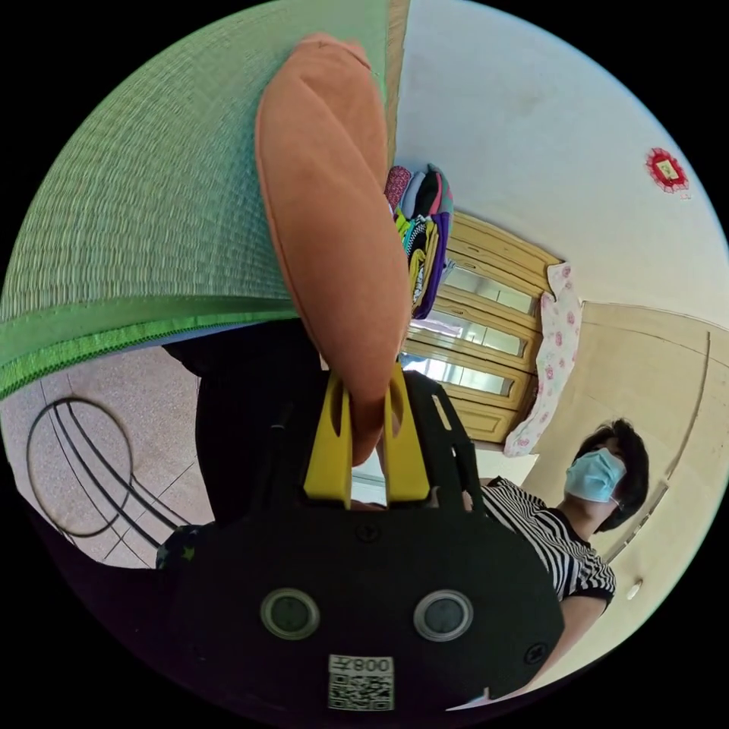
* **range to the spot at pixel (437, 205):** 1.19 m
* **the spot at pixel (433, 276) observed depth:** 0.85 m
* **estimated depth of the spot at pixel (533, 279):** 1.65 m
